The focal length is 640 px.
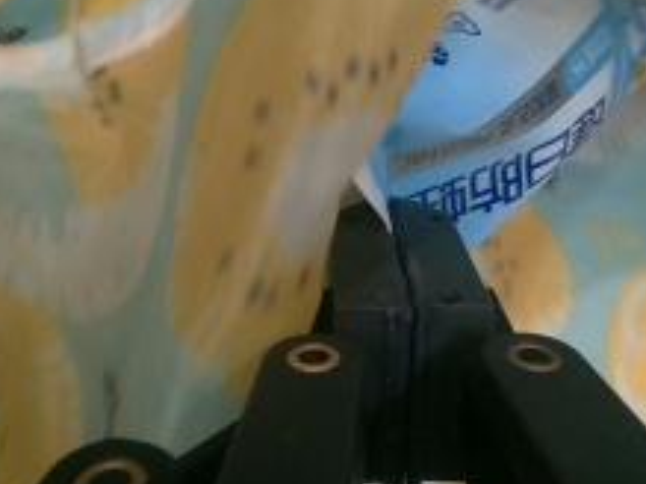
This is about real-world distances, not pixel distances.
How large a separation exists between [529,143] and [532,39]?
0.020 m

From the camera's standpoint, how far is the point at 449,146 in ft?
0.359

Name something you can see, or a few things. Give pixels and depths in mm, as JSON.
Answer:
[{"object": "packet", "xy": [529, 81], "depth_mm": 111}]

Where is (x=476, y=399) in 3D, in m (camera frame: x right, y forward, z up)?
(0.017, 0.070, -0.017)

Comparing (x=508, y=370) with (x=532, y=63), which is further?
(x=532, y=63)

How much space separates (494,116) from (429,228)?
27 millimetres

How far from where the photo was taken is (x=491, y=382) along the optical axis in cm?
6.6

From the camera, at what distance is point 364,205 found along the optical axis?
0.112m

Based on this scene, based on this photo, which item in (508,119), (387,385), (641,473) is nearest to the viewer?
(641,473)

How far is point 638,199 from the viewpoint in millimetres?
142

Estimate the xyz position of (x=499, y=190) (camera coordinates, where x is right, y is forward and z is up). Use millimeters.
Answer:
(30, 107, 9)

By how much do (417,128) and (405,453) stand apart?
0.057m

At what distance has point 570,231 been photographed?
0.139 metres

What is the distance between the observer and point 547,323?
0.130m

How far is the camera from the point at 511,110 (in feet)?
0.361

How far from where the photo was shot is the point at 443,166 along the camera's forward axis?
0.354ft

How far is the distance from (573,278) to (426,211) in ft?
0.160

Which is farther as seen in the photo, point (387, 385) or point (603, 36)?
point (603, 36)
